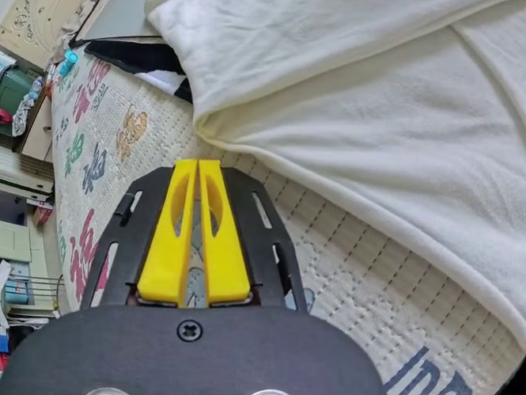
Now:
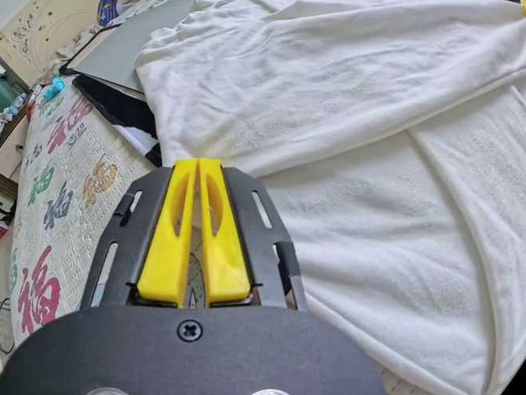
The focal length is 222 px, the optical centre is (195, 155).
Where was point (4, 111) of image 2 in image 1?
[24, 98]
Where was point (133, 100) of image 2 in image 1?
[150, 46]
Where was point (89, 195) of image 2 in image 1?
[123, 148]
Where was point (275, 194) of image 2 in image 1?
[327, 102]
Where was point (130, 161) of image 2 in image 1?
[160, 103]
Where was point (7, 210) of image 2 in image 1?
[49, 191]
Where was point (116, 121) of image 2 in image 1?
[137, 70]
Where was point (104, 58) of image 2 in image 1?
[112, 18]
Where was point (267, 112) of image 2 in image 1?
[300, 19]
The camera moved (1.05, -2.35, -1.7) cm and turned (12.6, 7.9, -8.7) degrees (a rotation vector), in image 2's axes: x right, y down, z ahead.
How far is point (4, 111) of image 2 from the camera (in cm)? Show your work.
Same point in image 1: (24, 98)
Lens distortion: too large to triangulate
Depth by eye ≈ 144.5 cm
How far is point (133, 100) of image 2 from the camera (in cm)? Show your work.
Same point in image 1: (150, 46)
Lens distortion: too large to triangulate
Depth by eye ≈ 41.4 cm
